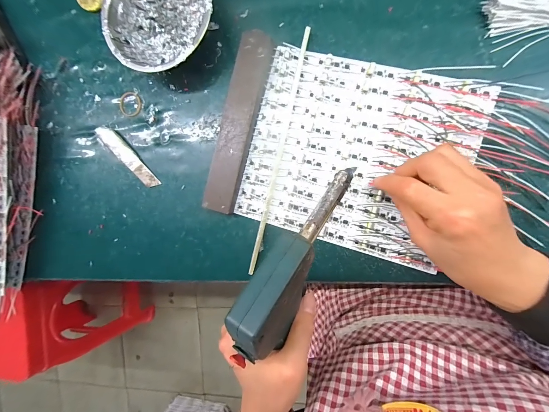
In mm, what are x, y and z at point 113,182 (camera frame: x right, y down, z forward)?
(-209, -30, 321)

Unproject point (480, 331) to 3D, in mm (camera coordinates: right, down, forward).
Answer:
(230, 140, 276)

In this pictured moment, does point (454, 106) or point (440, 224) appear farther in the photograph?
point (454, 106)

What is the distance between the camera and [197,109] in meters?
0.300

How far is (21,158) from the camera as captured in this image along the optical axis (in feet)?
1.074

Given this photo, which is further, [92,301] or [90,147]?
[92,301]

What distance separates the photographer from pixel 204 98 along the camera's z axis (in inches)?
11.68

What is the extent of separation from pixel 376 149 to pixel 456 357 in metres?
0.216

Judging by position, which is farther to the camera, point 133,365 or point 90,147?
point 133,365

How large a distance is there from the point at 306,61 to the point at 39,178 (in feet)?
1.269

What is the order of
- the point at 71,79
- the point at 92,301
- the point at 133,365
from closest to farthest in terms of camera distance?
the point at 71,79 < the point at 92,301 < the point at 133,365

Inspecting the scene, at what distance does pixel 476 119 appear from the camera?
24.7cm

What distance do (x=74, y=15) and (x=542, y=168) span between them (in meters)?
0.570

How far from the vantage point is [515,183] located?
24.2 cm

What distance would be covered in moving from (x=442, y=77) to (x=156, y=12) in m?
0.331

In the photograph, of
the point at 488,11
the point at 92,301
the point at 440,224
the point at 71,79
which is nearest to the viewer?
the point at 440,224

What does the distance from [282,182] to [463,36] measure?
237 millimetres

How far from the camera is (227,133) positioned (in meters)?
0.279

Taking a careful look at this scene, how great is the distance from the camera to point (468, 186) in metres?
0.181

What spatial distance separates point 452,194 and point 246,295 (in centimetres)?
16.5

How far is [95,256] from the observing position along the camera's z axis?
1.120 ft

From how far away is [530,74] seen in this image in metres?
0.241

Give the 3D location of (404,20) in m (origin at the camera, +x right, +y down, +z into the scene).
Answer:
(0.137, -0.197, 0.262)
